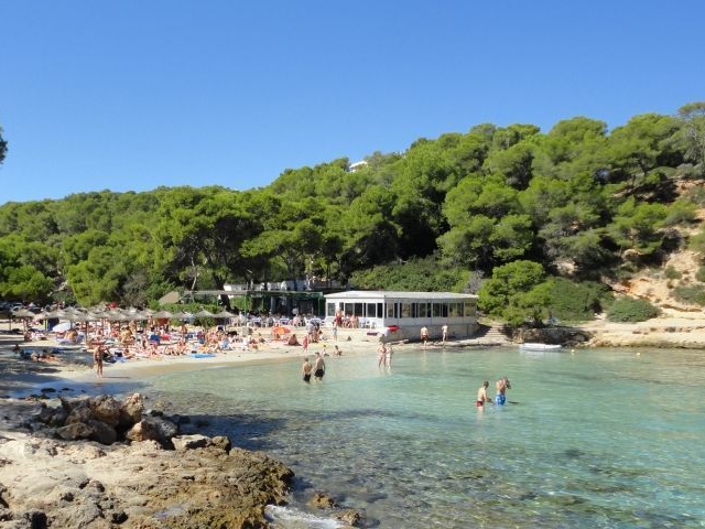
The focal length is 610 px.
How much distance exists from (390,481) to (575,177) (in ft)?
149

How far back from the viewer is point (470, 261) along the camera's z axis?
47.8 metres

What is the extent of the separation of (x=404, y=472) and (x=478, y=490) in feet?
4.62

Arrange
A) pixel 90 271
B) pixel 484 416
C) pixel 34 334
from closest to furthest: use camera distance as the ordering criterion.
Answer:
pixel 484 416
pixel 34 334
pixel 90 271

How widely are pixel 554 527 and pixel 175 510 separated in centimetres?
506

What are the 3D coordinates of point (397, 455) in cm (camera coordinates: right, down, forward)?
(85, 368, 1177)

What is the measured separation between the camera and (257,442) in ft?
40.9

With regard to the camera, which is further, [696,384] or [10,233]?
[10,233]

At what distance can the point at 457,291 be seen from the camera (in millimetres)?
45280

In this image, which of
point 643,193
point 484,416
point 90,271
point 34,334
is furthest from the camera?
point 643,193

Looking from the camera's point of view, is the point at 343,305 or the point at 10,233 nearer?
the point at 343,305

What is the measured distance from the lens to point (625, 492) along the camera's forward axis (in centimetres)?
1006

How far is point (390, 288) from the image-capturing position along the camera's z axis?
49147 millimetres

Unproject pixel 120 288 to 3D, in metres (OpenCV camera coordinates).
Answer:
(-18.10, 1.85, 46.60)

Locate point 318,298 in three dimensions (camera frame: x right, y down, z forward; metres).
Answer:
(-2.40, 2.39, 43.15)

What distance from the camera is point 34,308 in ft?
156

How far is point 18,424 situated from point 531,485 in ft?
30.2

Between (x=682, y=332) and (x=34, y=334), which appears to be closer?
(x=34, y=334)

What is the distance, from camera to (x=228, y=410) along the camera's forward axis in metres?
15.8

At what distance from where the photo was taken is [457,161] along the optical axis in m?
61.9

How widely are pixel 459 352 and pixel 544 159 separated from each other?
95.1 feet

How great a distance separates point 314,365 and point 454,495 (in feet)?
43.3

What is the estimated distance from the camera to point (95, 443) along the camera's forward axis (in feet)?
34.1
